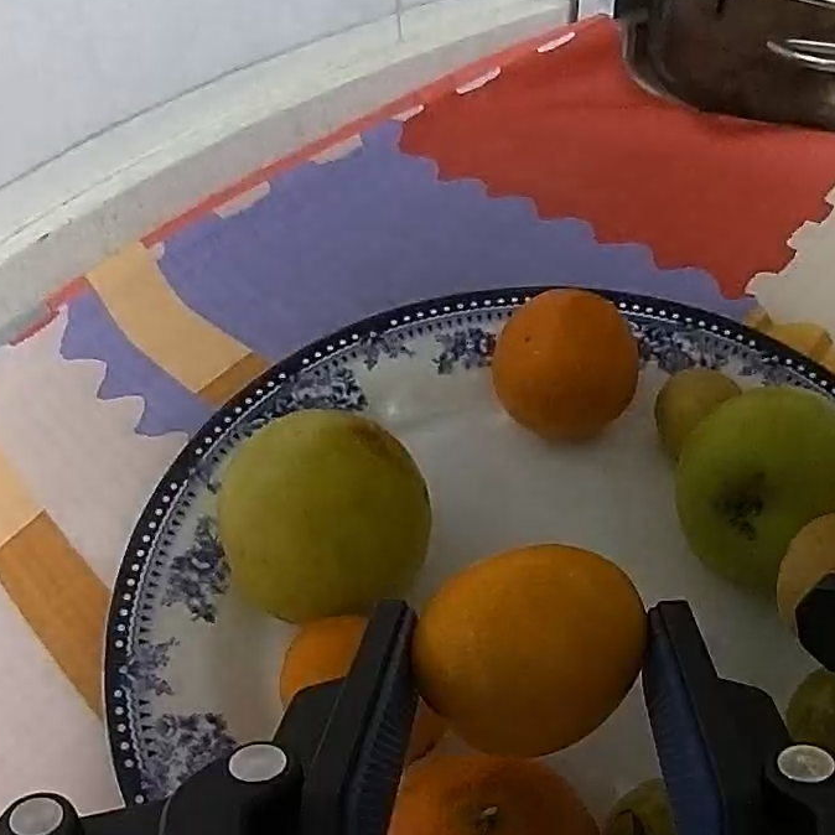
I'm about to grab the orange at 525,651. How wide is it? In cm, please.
3.4 centimetres
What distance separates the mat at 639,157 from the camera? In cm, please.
33.9 centimetres
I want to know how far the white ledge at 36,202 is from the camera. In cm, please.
22.3 centimetres
